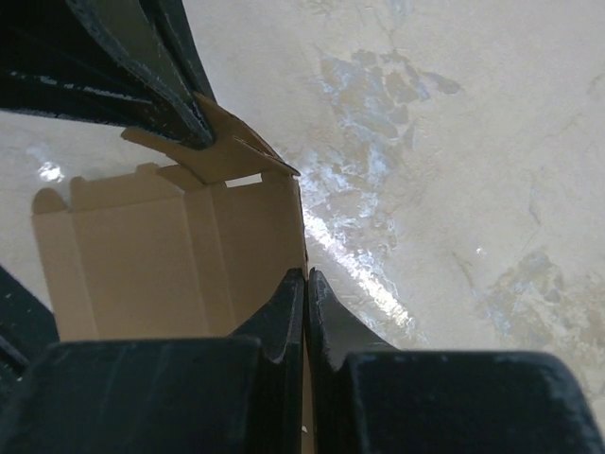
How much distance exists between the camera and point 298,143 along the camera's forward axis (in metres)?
0.280

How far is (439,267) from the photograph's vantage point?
0.295 m

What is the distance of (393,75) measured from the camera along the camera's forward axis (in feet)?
0.961

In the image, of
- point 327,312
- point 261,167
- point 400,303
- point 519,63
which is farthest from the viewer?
point 519,63

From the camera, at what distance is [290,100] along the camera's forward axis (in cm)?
27.9

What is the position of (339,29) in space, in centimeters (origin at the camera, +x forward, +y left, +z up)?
(28.7, -2.3, 15.7)

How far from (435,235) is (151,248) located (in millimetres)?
211

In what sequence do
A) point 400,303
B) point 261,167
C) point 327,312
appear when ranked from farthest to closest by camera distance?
point 400,303 > point 261,167 > point 327,312

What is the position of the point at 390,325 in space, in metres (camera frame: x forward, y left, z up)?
(0.288, -0.063, -0.072)

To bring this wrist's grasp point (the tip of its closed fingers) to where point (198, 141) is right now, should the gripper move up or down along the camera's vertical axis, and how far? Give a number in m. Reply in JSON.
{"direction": "up", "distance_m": 0.055}

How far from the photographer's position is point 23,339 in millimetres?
245

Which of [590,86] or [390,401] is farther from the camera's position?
[590,86]

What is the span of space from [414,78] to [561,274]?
20.5cm

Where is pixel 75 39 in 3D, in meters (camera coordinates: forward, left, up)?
(0.095, 0.061, 0.050)

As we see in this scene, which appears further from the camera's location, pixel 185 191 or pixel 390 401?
pixel 185 191

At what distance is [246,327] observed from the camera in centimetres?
8.7

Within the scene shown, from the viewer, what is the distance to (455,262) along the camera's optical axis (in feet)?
0.975

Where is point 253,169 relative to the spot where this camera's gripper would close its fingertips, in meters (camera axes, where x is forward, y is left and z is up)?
(0.028, 0.025, 0.048)

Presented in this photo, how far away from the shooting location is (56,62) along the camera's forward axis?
0.334 feet

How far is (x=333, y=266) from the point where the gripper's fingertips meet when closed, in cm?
13.4

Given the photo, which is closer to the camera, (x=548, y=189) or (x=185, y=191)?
(x=185, y=191)

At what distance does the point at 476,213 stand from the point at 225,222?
200 mm

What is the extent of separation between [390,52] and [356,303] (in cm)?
19.9

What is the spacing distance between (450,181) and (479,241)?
0.055 m

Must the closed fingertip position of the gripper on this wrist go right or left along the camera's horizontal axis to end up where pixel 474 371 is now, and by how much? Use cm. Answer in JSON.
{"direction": "right", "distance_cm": 1.6}

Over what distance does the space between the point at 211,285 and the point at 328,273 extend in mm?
87

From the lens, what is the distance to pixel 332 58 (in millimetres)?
285
